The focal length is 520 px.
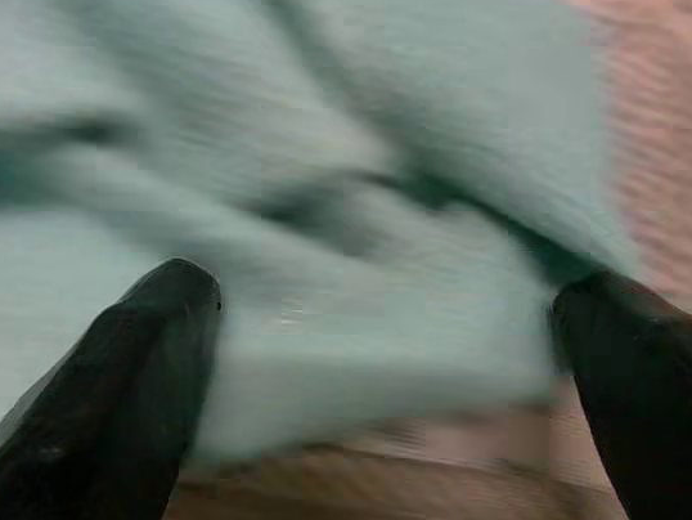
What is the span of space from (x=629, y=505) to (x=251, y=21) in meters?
0.10

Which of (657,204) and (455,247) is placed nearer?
(455,247)

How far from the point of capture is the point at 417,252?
0.09 metres

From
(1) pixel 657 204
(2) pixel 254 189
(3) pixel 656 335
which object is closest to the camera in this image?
(3) pixel 656 335

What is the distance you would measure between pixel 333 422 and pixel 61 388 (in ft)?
0.15

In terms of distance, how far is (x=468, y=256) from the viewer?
9.5 centimetres

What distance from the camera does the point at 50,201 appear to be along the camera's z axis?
0.09 m

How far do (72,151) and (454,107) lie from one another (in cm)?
6.5

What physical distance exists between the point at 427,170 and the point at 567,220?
0.03 metres

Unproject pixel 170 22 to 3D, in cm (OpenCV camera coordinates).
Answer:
(-2.9, -3.9, 8.4)

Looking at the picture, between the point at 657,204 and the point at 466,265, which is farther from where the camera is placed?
the point at 657,204

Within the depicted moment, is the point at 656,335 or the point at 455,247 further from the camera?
the point at 455,247

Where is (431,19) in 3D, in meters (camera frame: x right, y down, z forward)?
(0.015, -0.041, 0.089)

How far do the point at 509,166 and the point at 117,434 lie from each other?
7.3cm

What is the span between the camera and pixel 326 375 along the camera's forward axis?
88 mm

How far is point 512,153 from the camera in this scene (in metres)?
0.09

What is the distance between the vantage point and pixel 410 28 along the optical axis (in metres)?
0.09

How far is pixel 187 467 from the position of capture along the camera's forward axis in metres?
0.10

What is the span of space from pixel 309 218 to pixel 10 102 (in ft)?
0.17

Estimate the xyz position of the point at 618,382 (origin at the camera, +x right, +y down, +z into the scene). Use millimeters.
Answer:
(42, 19, 79)

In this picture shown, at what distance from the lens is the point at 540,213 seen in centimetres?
9.2

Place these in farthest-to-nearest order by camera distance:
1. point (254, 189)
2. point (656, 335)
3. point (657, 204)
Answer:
1. point (657, 204)
2. point (254, 189)
3. point (656, 335)

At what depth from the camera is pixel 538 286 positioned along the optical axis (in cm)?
9.6
